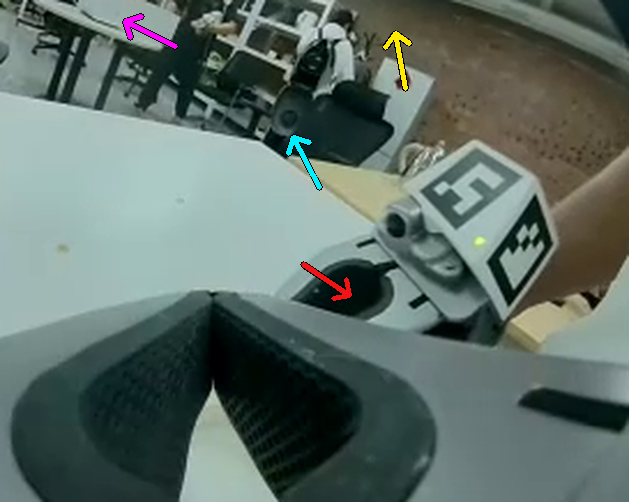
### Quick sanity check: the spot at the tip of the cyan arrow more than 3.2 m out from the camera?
No

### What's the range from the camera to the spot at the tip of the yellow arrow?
3.57 m

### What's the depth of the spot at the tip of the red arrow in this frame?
0.27 m

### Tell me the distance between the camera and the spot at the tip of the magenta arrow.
1.68 m

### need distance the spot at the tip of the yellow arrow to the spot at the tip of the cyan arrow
2.68 m

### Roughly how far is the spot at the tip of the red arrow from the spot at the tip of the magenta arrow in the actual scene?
2.38 m

